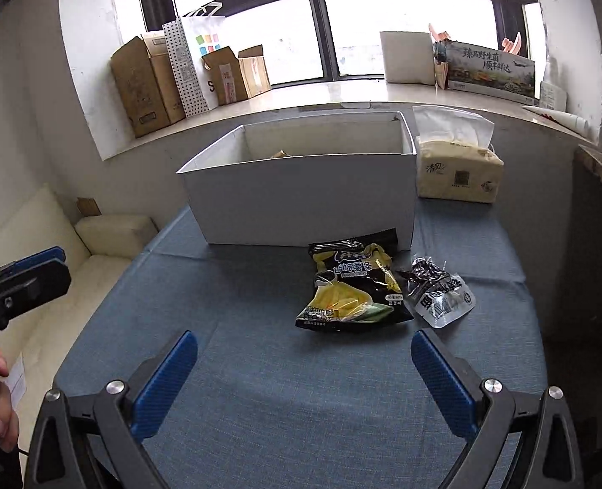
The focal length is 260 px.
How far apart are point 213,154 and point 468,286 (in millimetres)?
396

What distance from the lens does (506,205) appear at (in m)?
0.431

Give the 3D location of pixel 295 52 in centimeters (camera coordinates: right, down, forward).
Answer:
(-2.1, -78.4, 84.7)

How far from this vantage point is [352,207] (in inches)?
10.67

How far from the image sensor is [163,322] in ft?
0.888

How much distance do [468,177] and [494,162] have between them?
4.9 cm

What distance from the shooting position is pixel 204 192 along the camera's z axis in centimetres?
31.0

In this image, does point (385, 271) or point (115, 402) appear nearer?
point (115, 402)

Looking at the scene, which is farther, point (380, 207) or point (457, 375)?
point (380, 207)

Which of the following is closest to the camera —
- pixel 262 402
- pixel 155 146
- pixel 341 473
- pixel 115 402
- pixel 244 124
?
pixel 115 402

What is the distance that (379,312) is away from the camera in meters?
0.213

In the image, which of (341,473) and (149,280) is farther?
(149,280)

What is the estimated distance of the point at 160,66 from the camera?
2.104 ft

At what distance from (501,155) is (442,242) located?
29.3cm

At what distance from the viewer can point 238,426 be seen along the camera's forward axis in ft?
0.561

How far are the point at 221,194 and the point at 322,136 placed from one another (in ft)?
0.721

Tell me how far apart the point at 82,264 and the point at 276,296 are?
1285 millimetres

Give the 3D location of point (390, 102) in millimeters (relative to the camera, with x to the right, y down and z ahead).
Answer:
(163, -262, 406)

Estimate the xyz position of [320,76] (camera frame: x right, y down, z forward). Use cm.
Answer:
(7.9, -68.1, 89.2)

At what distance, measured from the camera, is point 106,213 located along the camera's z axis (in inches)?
36.72

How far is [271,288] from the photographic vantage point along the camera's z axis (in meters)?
0.285

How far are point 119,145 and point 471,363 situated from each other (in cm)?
116.2

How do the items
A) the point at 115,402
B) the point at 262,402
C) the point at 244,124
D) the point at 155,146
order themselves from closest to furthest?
the point at 115,402 < the point at 262,402 < the point at 244,124 < the point at 155,146
